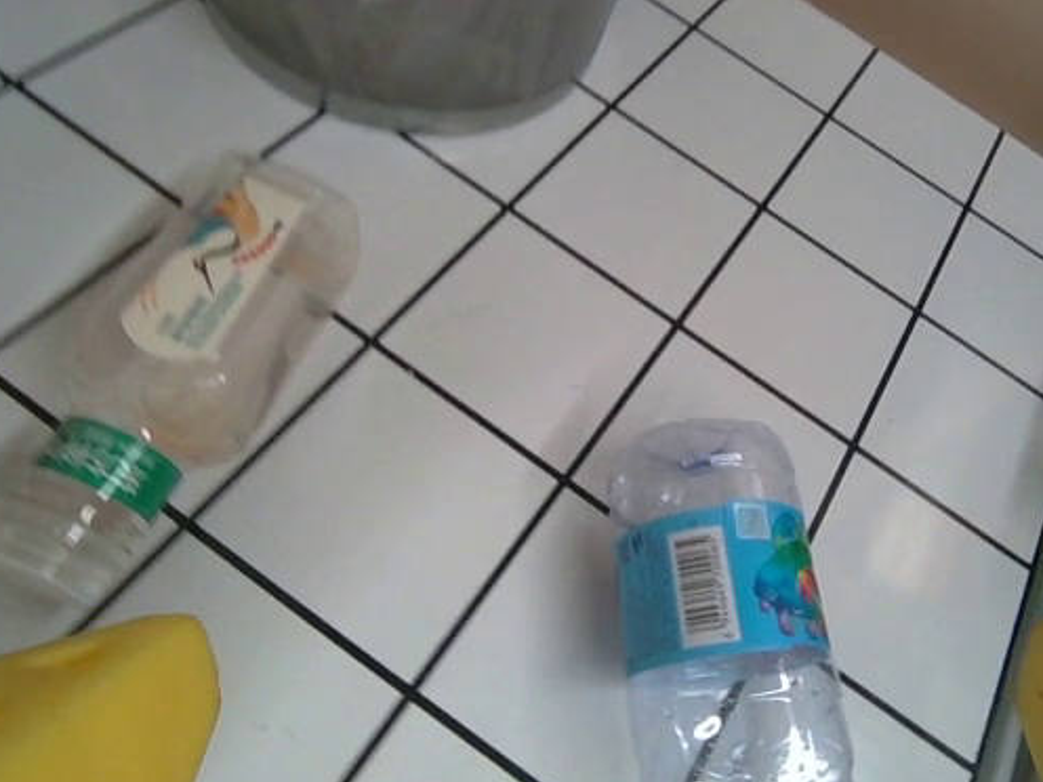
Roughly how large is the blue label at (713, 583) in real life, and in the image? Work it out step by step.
Actual size ≈ 6.5 cm
Edge pixels: (620, 595), (812, 572)
Size in pixels = √((812 - 620)² + (595 - 572)²) = 193 px
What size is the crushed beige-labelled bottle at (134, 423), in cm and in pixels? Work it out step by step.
Actual size ≈ 16.1 cm
Edge pixels: (29, 586), (296, 173)
Size in pixels = √((296 - 29)² + (586 - 173)²) = 492 px
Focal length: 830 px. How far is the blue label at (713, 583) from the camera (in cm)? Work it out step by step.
Depth = focal length · actual size / size in pixels = 830 · 6.5 / 193 = 28.0 cm
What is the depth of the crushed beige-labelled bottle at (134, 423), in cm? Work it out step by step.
Depth = focal length · actual size / size in pixels = 830 · 16.1 / 492 = 27.2 cm
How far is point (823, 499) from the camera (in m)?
0.371
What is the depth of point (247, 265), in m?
0.285
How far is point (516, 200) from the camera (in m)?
0.409
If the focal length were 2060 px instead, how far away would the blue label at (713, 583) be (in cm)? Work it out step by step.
Depth = focal length · actual size / size in pixels = 2060 · 6.5 / 193 = 69.4 cm
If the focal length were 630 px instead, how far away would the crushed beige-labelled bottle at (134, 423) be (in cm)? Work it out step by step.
Depth = focal length · actual size / size in pixels = 630 · 16.1 / 492 = 20.6 cm
